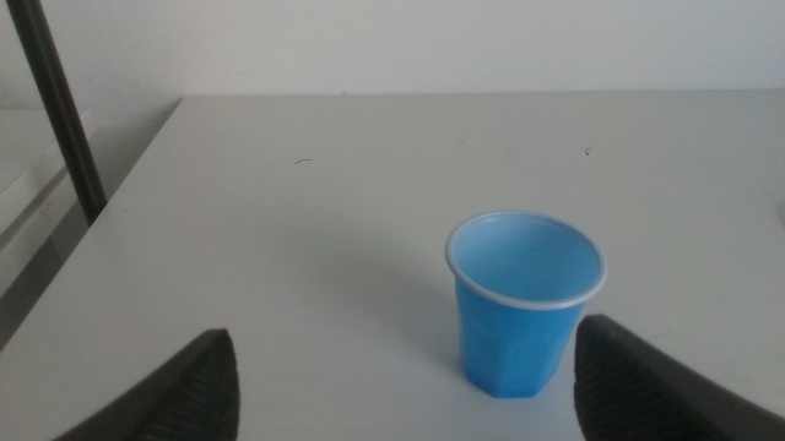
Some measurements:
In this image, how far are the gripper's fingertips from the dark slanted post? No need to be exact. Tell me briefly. 39 centimeters from the fingertips.
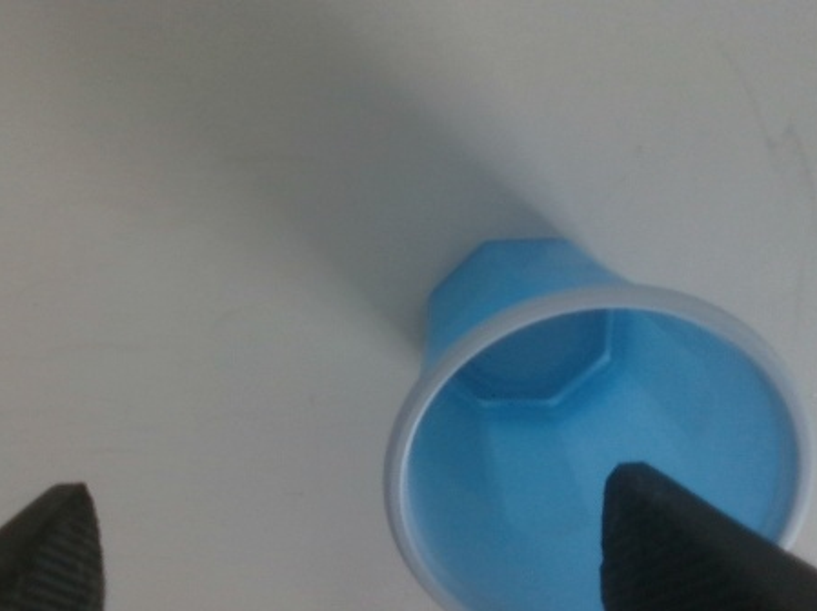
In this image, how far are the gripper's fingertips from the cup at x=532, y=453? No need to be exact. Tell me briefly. 9 centimeters from the fingertips.
